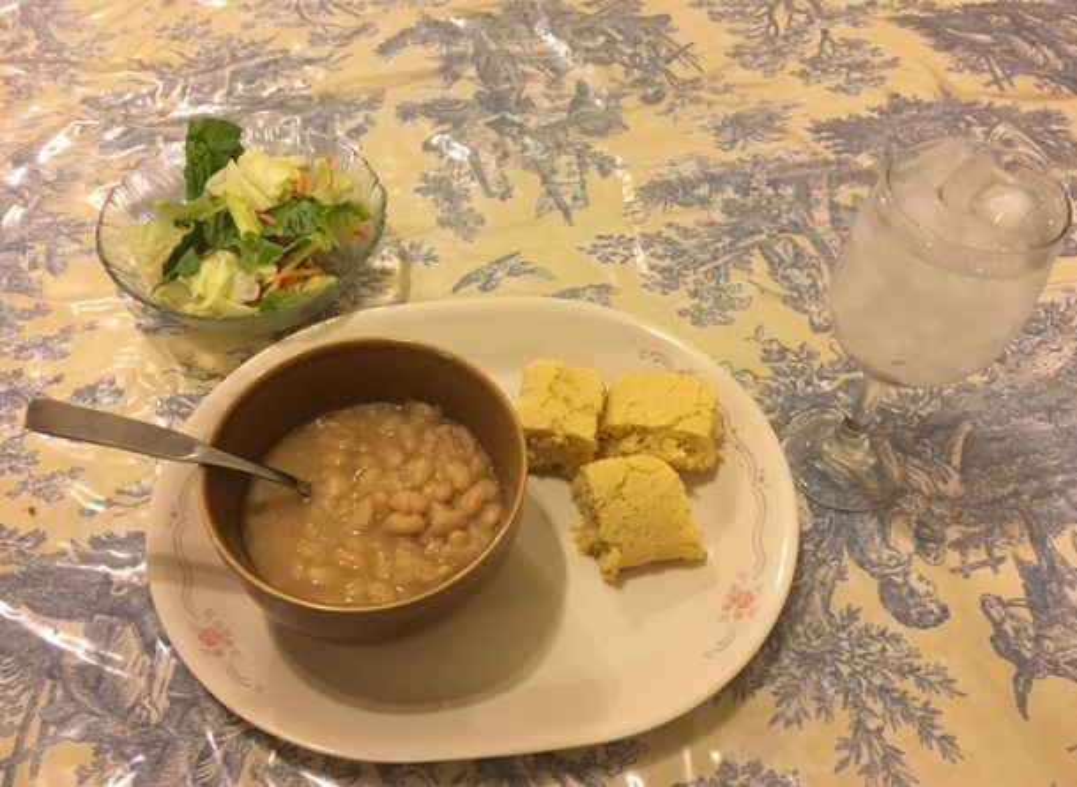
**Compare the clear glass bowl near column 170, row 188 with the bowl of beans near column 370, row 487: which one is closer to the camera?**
That's the bowl of beans.

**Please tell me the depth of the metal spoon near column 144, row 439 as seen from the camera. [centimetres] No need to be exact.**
Estimated at 55 centimetres.

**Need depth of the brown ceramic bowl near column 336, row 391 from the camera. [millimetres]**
Estimated at 600 millimetres.

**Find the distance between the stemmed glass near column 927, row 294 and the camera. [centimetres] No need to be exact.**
It's roughly 55 centimetres from the lens.

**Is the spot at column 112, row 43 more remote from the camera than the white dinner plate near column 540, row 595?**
yes

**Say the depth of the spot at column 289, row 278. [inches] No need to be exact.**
I'd estimate 26 inches.

